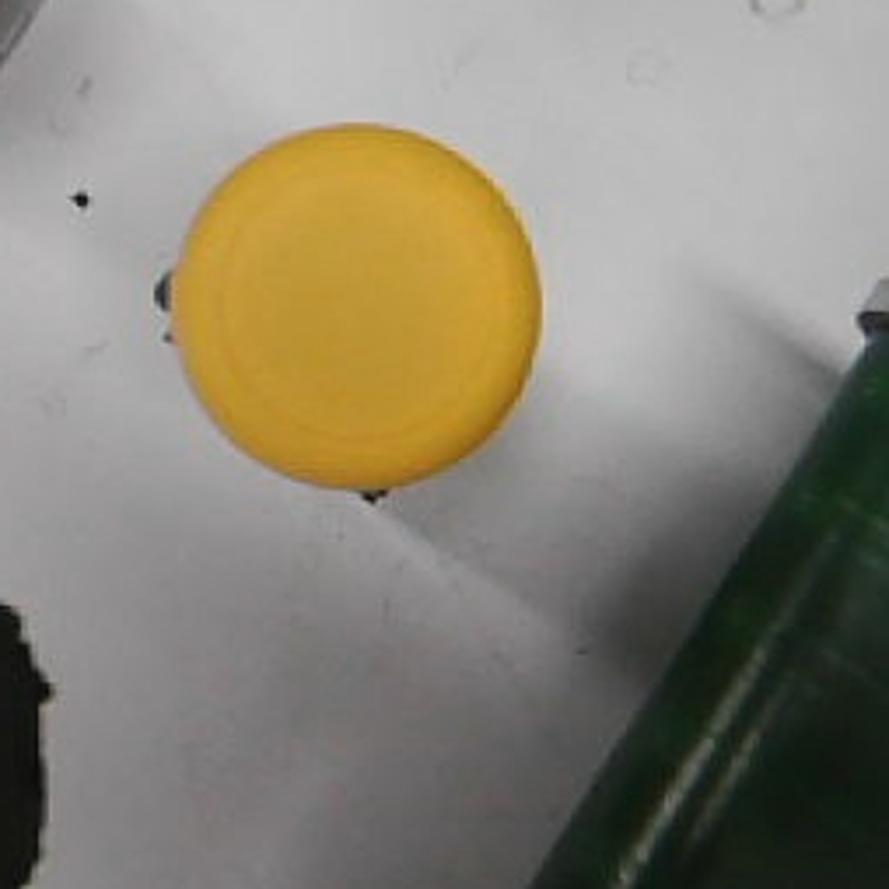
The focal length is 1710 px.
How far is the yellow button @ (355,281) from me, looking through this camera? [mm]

176 mm.

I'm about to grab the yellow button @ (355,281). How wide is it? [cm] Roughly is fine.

4 cm.

